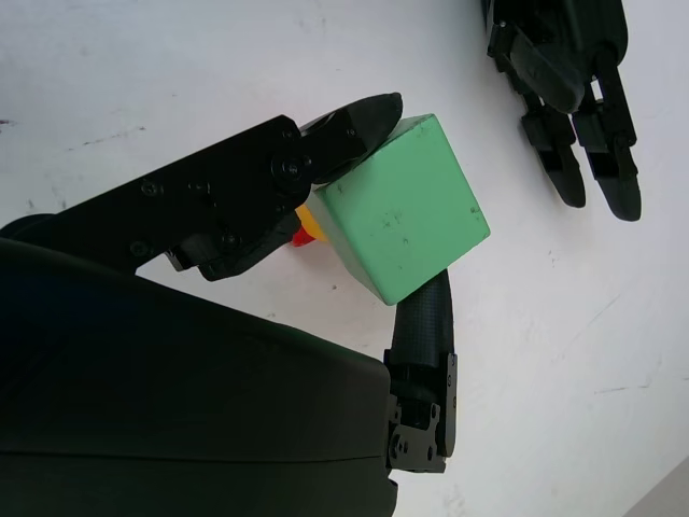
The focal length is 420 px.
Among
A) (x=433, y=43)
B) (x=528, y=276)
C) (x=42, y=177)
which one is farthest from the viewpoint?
(x=528, y=276)

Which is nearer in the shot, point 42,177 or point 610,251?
point 42,177

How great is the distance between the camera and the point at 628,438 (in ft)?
1.770

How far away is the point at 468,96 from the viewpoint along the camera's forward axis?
1.053 feet

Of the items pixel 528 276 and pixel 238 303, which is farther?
pixel 528 276

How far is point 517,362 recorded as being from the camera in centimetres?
41.7

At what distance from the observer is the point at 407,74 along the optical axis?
29.8 cm

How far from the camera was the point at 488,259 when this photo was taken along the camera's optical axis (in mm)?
369

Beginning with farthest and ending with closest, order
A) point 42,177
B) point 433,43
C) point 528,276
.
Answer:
1. point 528,276
2. point 433,43
3. point 42,177

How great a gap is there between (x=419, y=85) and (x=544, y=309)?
250 mm

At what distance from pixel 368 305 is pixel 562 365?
0.252 meters

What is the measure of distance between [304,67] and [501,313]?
10.67 inches

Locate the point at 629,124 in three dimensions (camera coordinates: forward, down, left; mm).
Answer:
(246, -79, -162)

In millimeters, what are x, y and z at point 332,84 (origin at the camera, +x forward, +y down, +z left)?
(279, -116, 14)

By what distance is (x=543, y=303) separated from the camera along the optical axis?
41.2 cm

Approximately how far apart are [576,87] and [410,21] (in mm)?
135

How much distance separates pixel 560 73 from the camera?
8.18 inches

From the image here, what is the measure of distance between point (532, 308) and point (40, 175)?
0.397 m

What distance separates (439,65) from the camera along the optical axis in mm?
306

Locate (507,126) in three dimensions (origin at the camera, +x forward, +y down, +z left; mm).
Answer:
(341, -108, -125)

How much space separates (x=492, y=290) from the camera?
38.1 cm

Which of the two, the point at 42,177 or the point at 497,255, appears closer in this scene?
the point at 42,177

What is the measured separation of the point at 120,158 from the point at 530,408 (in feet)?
1.423
